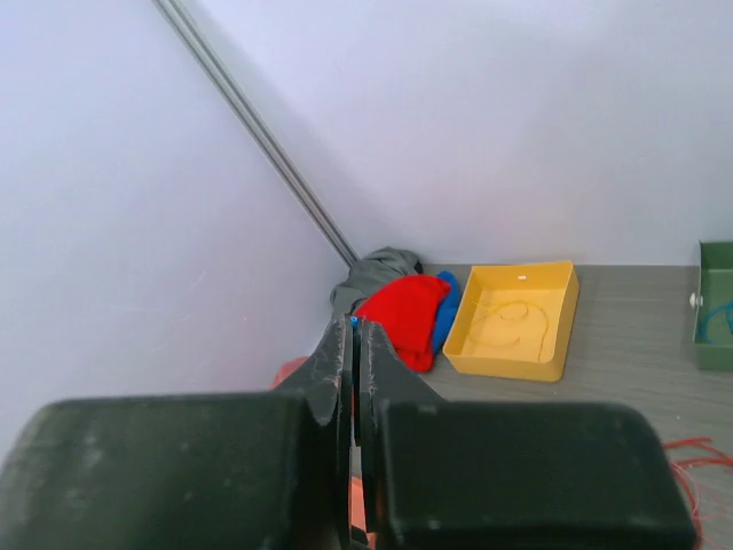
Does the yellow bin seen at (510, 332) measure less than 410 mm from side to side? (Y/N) Y
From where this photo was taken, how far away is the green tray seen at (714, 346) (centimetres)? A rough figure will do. 55 cm
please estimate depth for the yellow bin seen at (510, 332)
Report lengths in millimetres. 780 mm
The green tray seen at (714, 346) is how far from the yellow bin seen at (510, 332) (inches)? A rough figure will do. 12 in
